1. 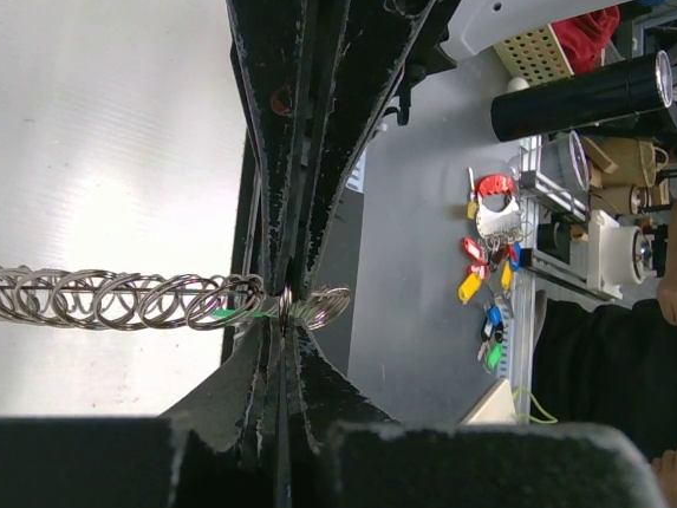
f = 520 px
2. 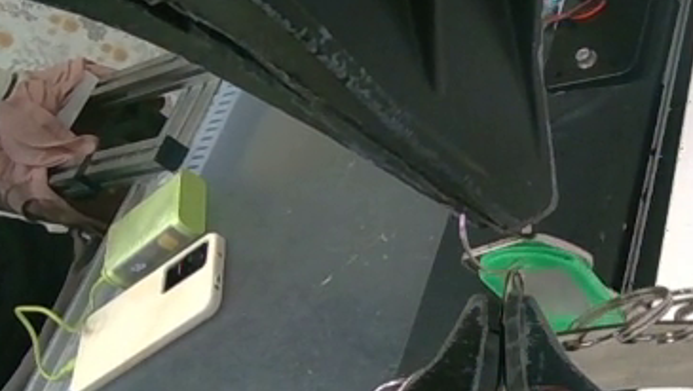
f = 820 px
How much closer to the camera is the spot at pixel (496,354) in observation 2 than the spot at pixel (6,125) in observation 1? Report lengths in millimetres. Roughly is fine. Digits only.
184
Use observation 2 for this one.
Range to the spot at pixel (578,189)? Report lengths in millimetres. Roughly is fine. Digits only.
455
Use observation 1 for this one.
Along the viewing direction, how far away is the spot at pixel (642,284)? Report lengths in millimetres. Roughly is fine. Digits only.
1038
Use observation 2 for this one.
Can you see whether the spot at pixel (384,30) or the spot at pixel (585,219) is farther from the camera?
spot at pixel (585,219)
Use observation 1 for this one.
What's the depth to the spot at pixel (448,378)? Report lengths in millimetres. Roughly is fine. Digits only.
655
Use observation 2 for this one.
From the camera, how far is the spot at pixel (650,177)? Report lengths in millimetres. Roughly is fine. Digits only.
423
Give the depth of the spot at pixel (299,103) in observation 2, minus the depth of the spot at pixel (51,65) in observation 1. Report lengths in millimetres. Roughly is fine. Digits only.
-185
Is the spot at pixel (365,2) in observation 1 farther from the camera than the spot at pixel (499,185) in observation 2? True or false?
False
